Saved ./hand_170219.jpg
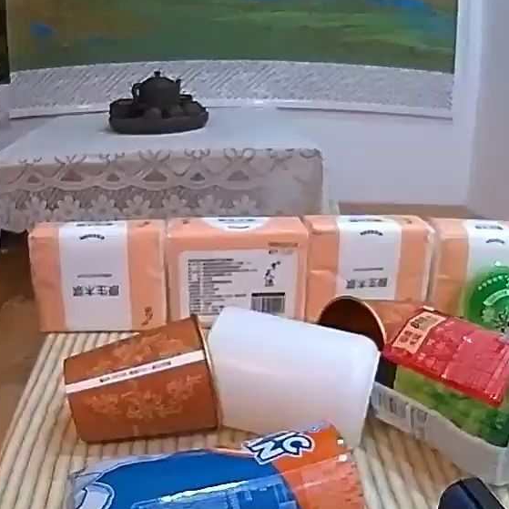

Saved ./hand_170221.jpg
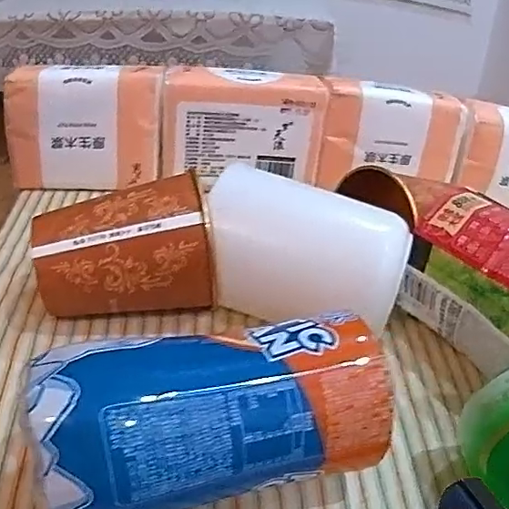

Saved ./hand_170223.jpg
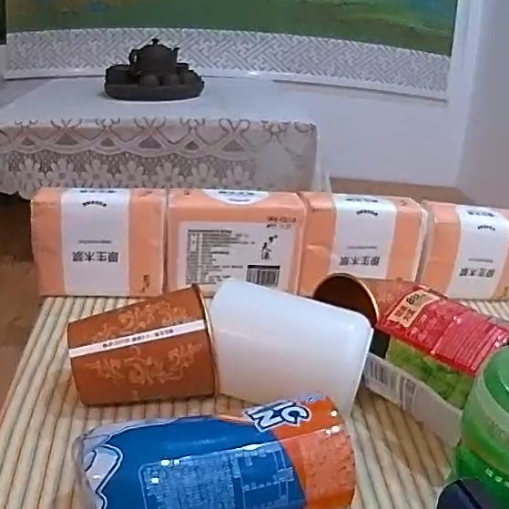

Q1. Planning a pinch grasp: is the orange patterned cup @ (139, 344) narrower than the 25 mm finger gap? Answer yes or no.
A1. no

